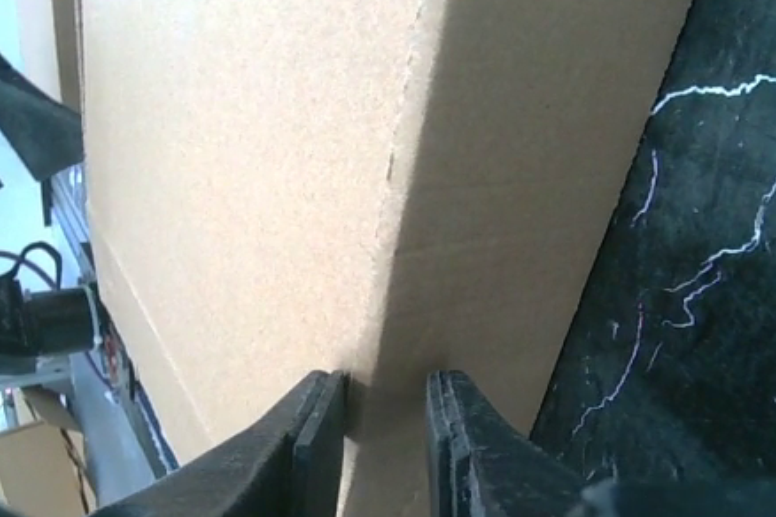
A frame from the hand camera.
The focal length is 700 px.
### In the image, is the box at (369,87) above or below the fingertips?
Above.

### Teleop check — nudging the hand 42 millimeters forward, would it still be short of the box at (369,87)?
No.

